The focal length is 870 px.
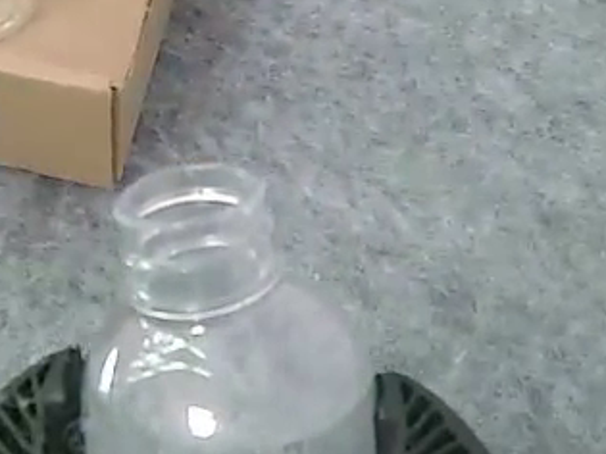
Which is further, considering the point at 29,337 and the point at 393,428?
the point at 29,337

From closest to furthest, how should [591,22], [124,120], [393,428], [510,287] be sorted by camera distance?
[393,428] → [124,120] → [510,287] → [591,22]

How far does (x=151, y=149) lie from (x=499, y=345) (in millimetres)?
122

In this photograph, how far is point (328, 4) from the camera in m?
0.309

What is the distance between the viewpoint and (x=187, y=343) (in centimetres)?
13.7

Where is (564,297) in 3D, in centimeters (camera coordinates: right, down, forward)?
(8.0, 2.2, 27.1)

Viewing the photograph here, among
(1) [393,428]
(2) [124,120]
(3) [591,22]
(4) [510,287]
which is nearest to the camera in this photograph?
(1) [393,428]

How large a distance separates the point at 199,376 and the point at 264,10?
195 millimetres

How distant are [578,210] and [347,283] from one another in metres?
0.082

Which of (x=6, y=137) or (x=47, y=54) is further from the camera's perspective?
(x=47, y=54)

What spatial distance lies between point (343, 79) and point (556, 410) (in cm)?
12.5

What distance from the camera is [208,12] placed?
0.980 feet

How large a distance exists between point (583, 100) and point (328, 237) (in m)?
0.108

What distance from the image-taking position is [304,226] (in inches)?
10.53

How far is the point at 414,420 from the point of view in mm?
122

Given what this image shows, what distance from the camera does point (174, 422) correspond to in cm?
13.2

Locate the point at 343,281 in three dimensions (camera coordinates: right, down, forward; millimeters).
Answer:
(12, 17, 261)

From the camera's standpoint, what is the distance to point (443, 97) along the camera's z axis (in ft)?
0.980

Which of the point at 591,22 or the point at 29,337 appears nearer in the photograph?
the point at 29,337

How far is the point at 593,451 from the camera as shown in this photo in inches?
9.85

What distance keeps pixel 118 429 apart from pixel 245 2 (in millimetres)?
203

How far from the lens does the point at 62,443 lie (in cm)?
11.6

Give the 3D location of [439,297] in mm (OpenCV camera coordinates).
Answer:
(41, 21, 264)
